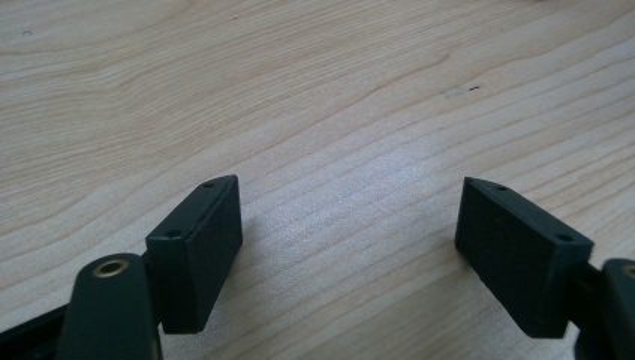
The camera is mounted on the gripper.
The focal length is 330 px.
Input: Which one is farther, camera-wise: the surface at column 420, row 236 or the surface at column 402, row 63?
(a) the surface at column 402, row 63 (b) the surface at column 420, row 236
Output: (a) the surface at column 402, row 63
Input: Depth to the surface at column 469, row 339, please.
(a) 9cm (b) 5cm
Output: (a) 9cm
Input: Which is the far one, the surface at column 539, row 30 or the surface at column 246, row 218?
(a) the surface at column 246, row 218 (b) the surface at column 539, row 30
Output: (b) the surface at column 539, row 30
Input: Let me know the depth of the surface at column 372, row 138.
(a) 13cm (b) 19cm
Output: (a) 13cm
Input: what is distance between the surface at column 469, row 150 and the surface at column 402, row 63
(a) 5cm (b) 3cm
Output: (a) 5cm
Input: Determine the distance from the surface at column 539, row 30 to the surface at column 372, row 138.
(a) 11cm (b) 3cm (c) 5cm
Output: (a) 11cm
